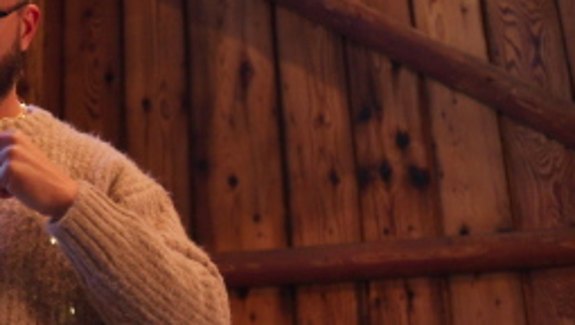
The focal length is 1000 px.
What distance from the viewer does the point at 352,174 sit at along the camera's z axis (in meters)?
2.66

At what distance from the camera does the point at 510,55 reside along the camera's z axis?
268cm

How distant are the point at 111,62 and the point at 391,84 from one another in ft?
2.64

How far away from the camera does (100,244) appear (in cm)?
100

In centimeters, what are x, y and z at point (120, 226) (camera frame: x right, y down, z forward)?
(-17, 7, 102)

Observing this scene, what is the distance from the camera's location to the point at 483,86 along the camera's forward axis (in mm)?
2620

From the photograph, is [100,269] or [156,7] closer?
[100,269]

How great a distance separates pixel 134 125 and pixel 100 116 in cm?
11

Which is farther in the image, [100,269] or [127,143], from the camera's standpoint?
[127,143]

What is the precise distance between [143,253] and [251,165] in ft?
5.47

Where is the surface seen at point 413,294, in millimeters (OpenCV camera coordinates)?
(303, 321, 2525)

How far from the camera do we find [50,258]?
1.13 metres

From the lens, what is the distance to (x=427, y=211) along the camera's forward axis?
102 inches

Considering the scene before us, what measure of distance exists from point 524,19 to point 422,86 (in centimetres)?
31

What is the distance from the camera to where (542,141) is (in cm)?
260

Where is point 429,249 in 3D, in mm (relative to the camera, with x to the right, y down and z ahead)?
(337, 208, 2490)

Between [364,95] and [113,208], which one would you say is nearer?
[113,208]

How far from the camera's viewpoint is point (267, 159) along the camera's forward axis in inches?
107

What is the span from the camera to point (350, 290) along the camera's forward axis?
2.55 meters

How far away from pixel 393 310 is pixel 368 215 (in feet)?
0.82

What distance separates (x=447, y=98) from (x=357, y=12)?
331 millimetres
